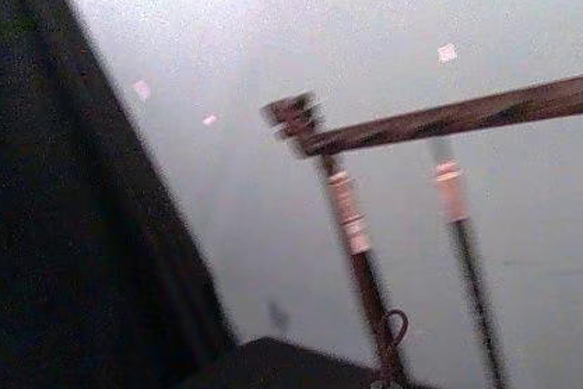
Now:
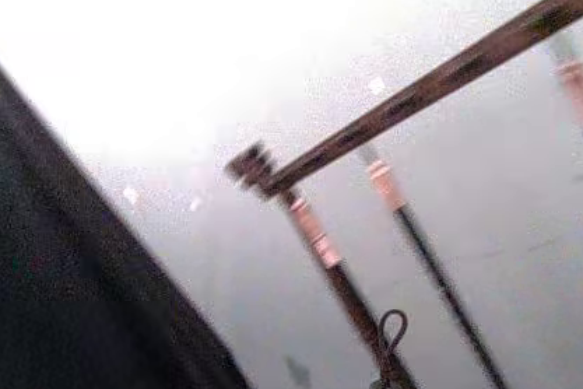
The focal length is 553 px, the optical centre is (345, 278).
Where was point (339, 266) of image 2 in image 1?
[366, 254]
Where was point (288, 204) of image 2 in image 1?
[327, 172]
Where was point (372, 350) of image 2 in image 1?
[376, 343]
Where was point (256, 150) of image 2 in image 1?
[305, 101]
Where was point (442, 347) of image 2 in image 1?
[436, 337]
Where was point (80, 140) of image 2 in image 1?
[99, 17]
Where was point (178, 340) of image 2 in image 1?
[161, 254]
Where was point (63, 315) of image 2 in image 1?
[47, 202]
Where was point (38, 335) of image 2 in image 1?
[17, 217]
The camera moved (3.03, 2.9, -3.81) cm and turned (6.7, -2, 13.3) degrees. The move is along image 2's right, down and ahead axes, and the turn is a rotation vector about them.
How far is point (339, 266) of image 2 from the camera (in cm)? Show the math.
In image 1: (366, 254)
Lens distortion: small
Corrected for the turn = (366, 254) rotated by (-6.7, 2, -13.3) degrees = (387, 312)
Disparity in x = 387 - 339 = 48 px
Pixels from centre = 387 - 345 = 42 px
Depth = (focal length * move right - pixels from centre * move ahead) / disparity = (553 * 3.03 - 42 * (-3.81)) / 48 = (1675.59 - (-160.02)) / 48 = 1835.61 / 48 = 38.2 cm
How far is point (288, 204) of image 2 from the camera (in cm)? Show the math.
In image 1: (327, 172)
Lens distortion: small
Corrected for the turn = (327, 172) rotated by (-6.7, 2, -13.3) degrees = (330, 242)
Disparity in x = 330 - 288 = 42 px
Pixels from centre = 330 - 345 = -15 px
Depth = (focal length * move right - pixels from centre * move ahead) / disparity = (553 * 3.03 - (-15) * (-3.81)) / 42 = (1675.59 - 57.15) / 42 = 1618.44 / 42 = 38.5 cm
